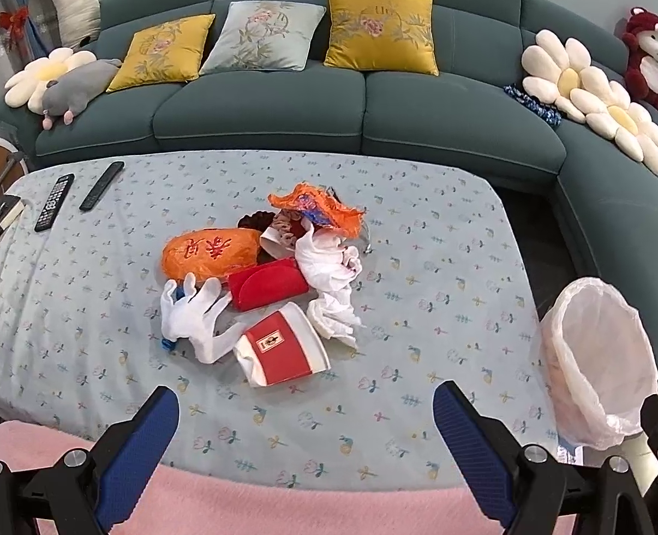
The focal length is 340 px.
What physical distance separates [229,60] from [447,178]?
987 millimetres

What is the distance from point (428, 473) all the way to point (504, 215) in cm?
45.8

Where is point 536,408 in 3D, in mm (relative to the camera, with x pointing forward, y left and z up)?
(332, -261, -166)

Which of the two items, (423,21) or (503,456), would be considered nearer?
(503,456)

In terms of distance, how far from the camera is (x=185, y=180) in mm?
591

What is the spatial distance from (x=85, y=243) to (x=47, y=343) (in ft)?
0.663

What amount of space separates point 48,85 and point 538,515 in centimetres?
171.0

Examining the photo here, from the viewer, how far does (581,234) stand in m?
0.760

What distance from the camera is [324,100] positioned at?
0.958m

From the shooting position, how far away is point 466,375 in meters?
0.363

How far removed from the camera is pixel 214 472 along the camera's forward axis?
28.5 cm

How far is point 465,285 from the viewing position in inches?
17.62

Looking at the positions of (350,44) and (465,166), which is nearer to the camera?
(465,166)

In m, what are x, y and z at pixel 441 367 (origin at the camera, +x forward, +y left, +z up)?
(0.371, -0.135, -0.116)

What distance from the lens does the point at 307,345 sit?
1.144ft

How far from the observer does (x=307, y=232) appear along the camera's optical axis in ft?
1.337

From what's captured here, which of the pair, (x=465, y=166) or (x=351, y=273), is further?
(x=465, y=166)

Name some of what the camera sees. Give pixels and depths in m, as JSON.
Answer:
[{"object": "table", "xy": [439, 241], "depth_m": 0.499}]
